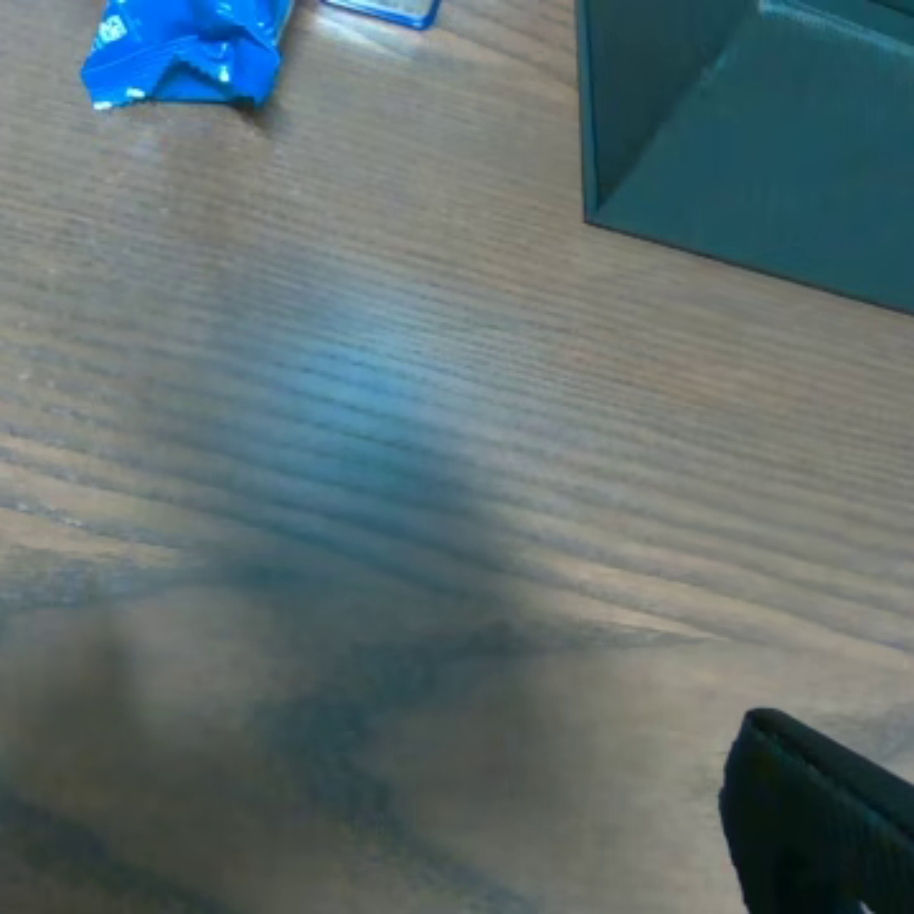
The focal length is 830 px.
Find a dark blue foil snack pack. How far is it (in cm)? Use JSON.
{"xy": [178, 49], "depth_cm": 22.9}
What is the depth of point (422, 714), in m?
0.180
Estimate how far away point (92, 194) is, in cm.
21.6
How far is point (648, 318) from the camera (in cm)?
24.5
